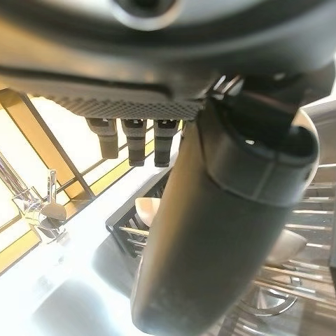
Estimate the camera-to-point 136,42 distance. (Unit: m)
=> Around 0.043 meters.
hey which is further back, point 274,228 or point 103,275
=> Point 103,275.
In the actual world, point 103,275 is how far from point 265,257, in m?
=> Around 0.368 meters.
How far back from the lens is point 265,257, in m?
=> Around 0.065 meters.
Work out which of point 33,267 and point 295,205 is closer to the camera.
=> Point 295,205.
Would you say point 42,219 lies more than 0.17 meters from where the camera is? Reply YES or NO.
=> YES.
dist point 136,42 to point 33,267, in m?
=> Around 0.381 meters.
